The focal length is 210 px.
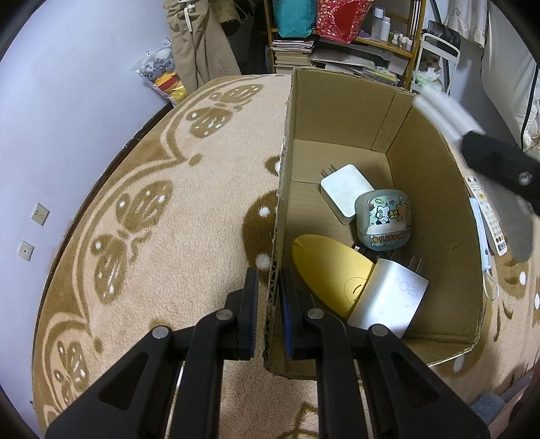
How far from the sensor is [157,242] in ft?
0.742

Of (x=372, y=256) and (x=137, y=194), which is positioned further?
(x=137, y=194)

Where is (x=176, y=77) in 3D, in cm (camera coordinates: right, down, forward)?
(-45.2, -70.9, 77.9)

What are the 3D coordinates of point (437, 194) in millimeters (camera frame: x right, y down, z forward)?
(151, -23, 138)

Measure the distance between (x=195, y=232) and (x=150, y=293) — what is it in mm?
90

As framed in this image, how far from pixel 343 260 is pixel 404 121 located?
0.181 meters

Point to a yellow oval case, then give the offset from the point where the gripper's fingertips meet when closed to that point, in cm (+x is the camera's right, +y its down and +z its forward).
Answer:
(329,274), offset (5.0, 0.8, 2.8)

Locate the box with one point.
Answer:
(435, 189)

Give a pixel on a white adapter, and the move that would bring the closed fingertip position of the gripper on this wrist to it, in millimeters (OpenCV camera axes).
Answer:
(346, 192), offset (79, -62, 67)

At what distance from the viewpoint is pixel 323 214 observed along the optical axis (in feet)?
0.705

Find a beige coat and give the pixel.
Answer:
[199, 41]

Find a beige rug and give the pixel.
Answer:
[169,236]

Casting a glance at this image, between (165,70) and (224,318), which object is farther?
(165,70)

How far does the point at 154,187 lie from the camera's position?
0.271 meters

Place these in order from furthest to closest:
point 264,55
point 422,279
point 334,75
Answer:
point 264,55 → point 334,75 → point 422,279

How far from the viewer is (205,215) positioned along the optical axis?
234 mm

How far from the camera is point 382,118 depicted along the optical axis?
196mm

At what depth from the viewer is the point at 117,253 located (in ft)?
0.746

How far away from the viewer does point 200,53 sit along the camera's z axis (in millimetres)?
708

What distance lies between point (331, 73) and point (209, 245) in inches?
8.69

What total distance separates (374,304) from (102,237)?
34.9 centimetres

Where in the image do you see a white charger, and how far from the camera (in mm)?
[388, 299], 131 mm

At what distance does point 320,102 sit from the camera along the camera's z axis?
0.650 feet
